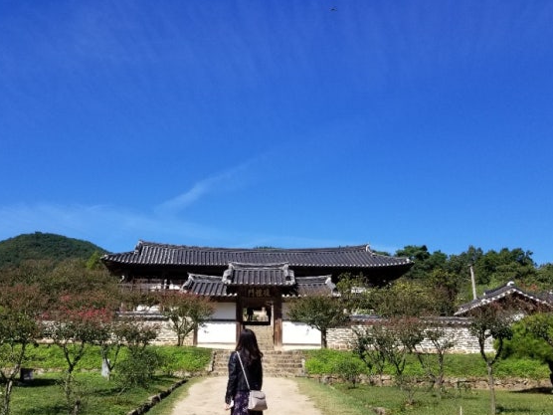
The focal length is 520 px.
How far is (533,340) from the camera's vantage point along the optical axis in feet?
65.1

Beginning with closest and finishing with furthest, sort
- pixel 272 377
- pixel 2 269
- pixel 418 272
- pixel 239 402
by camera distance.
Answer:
pixel 239 402
pixel 272 377
pixel 2 269
pixel 418 272

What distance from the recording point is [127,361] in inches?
606

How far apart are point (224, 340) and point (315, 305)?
6.29 m

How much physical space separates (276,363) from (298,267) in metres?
14.0

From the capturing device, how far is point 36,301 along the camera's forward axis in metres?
14.1

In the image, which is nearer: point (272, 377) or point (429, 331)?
point (429, 331)

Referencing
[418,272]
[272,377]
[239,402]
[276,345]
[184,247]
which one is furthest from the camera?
[418,272]

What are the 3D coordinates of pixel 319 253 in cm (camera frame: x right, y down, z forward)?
(341, 369, 4130)

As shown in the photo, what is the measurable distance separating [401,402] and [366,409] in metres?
1.22

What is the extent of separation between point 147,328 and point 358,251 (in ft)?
82.6

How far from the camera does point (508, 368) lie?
22692 millimetres

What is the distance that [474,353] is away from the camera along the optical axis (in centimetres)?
2550

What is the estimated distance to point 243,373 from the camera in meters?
6.91

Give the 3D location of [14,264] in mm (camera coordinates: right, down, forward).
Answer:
(-34564, 7505, 65830)

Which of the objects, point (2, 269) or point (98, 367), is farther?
point (2, 269)

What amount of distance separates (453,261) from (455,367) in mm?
47958

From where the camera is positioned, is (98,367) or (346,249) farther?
(346,249)

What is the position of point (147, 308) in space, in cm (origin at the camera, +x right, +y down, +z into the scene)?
(-773, 605, 3033)

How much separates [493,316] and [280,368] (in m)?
10.9

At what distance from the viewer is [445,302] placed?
34.5m

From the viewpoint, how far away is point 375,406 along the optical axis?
14.1 m

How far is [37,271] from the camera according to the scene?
48.4 meters
